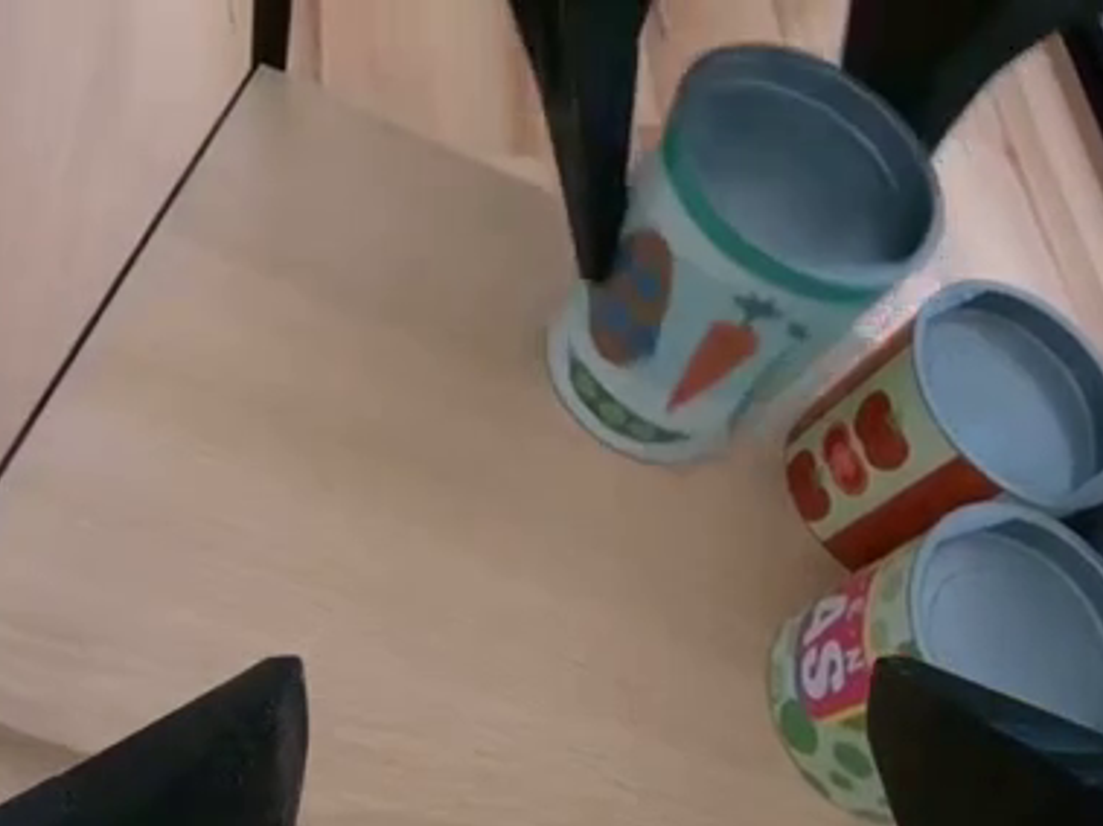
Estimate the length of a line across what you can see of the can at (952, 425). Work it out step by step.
Real size ≈ 4.9 cm
Edges: (922, 310), (972, 502)
Size in pixels = √((972 - 922)² + (502 - 310)²) = 198 px
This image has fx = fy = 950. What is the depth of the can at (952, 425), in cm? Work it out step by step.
Depth = focal length × real size / size in pixels = 950 × 4.9 / 198 = 23.5 cm
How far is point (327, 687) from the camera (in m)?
0.214
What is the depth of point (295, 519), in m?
0.227
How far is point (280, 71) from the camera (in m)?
0.278
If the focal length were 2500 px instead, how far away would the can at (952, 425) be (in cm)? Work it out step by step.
Depth = focal length × real size / size in pixels = 2500 × 4.9 / 198 = 61.9 cm
